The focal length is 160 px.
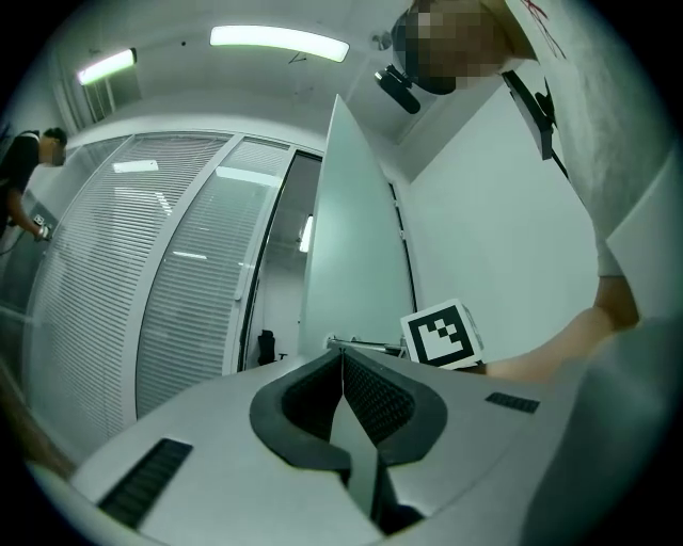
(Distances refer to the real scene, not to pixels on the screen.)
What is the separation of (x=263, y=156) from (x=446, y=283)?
4.786 ft

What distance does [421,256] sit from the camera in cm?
103.0

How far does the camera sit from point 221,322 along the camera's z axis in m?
0.49

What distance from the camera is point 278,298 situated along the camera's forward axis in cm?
62.4

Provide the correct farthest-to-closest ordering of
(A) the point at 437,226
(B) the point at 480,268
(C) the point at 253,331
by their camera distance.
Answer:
1. (A) the point at 437,226
2. (B) the point at 480,268
3. (C) the point at 253,331

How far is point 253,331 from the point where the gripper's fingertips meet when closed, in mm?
579

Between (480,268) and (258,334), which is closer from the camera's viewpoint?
(258,334)

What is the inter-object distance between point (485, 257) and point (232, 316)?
1.25 metres

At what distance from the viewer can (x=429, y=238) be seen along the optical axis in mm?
1142

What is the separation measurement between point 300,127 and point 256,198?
1011 mm

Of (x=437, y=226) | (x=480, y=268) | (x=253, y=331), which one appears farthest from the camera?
(x=437, y=226)

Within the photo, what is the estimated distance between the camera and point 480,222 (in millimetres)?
773

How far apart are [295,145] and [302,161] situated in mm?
185

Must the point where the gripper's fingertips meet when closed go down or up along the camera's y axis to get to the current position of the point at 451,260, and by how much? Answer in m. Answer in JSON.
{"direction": "up", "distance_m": 0.125}

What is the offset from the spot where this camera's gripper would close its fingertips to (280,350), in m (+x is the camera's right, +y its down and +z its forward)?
(-0.242, 0.247, 0.446)

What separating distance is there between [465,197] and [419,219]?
1.329ft

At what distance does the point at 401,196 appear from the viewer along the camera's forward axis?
4.105ft

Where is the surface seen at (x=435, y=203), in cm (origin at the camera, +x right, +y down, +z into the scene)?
(74.9, -54.5, 111.8)

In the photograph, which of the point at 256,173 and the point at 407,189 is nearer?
the point at 256,173

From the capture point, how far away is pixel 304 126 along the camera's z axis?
3.836 ft

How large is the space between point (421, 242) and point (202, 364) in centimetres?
137.1

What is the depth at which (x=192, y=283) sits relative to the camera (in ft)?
1.59

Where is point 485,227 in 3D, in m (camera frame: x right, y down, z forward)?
(0.843, -0.259, 0.747)

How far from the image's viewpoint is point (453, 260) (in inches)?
36.67

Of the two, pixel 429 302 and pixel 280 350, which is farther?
pixel 429 302

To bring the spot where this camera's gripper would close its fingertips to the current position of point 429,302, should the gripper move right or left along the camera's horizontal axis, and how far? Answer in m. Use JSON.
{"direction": "right", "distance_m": 0.524}

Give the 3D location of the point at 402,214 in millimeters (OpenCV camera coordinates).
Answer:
(462, -430, 1139)
